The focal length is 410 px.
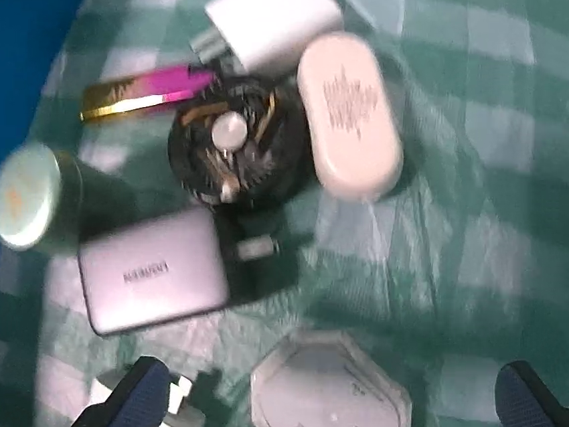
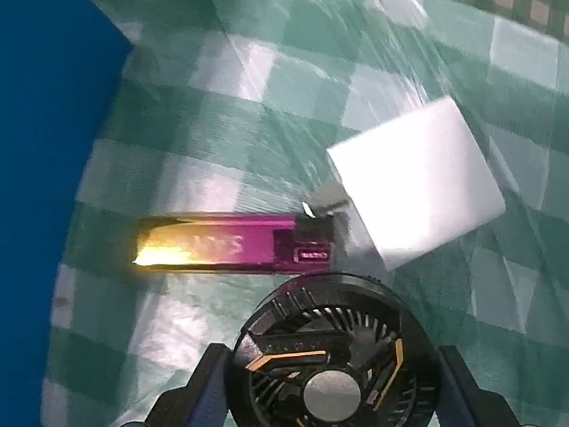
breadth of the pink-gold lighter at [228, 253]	22 mm.
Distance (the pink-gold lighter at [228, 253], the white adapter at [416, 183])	73 mm.
